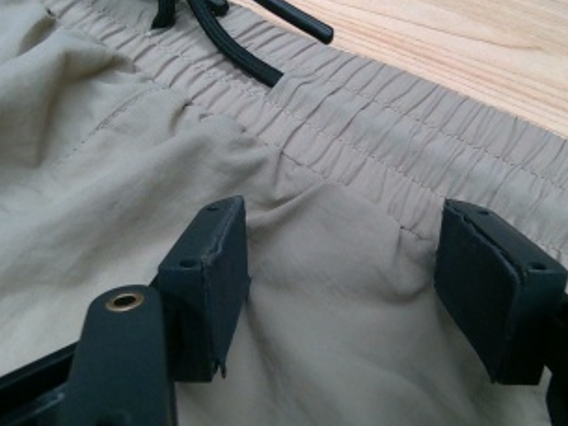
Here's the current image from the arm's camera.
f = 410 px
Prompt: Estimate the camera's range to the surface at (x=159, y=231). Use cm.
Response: 11.8

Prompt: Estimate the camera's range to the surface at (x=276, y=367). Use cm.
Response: 9.1

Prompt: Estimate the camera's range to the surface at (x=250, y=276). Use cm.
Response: 10.7

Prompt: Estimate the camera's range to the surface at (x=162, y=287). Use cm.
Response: 7.4

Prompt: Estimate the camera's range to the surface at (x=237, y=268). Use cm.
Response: 9.2

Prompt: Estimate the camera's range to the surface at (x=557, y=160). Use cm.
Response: 11.8

